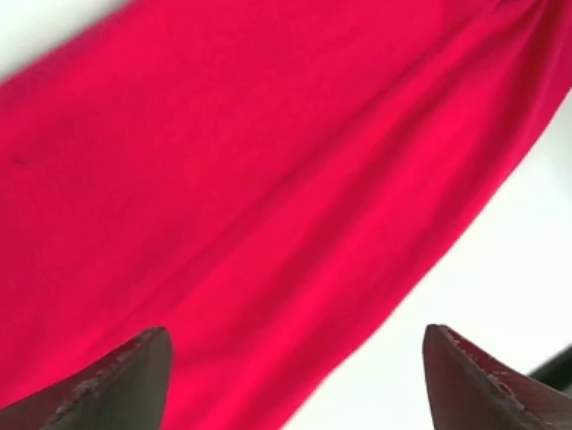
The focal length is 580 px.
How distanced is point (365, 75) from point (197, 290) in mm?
139

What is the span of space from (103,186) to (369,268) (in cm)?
14.9

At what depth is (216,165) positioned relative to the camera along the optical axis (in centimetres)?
26.6

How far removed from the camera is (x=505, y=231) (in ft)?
1.26

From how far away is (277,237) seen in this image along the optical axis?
0.28 meters

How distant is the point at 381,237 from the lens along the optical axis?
318mm

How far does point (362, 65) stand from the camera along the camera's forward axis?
11.88 inches

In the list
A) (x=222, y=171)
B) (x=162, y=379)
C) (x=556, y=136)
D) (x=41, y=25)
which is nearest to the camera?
(x=162, y=379)

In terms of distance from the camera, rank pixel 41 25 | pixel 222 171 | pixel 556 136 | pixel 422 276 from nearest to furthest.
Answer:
1. pixel 41 25
2. pixel 222 171
3. pixel 422 276
4. pixel 556 136

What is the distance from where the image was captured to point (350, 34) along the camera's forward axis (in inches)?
11.64

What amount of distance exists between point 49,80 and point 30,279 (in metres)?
0.08

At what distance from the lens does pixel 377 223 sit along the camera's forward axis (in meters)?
0.32

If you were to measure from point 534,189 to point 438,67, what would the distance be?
12.6 centimetres

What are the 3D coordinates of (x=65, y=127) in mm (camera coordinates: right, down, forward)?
(-86, -34, 231)

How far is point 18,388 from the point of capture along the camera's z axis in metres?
0.23

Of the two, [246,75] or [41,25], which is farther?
[246,75]

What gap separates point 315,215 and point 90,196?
11.1cm

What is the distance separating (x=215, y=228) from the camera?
268mm

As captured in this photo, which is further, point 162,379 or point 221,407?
point 221,407

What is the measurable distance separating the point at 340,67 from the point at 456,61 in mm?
82

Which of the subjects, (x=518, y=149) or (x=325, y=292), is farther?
(x=518, y=149)

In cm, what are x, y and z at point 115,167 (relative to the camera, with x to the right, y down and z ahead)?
(-7.1, -1.9, 24.3)

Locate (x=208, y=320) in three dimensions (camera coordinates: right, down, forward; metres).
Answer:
(-0.037, 0.050, 0.269)
